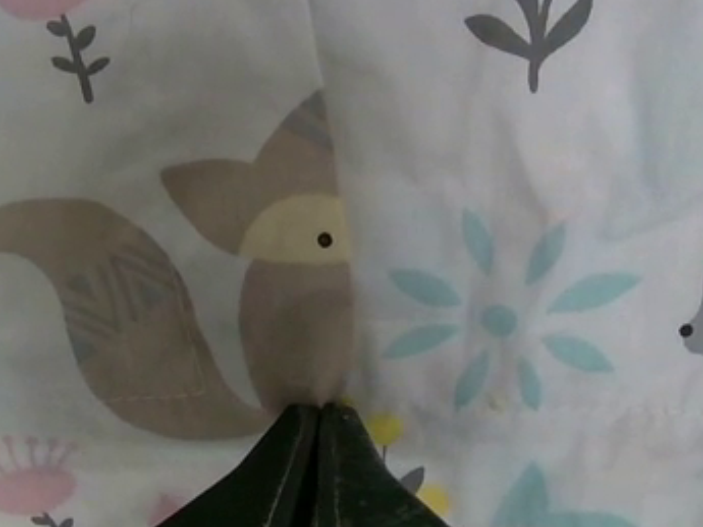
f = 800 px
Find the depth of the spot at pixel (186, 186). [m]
About 0.135 m
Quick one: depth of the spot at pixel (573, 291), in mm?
About 132 mm
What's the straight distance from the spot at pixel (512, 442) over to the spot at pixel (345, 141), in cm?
About 6.2 cm
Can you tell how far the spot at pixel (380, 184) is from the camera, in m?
About 0.130 m
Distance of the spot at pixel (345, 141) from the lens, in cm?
About 12.9 cm
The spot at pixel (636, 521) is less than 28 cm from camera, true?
Yes
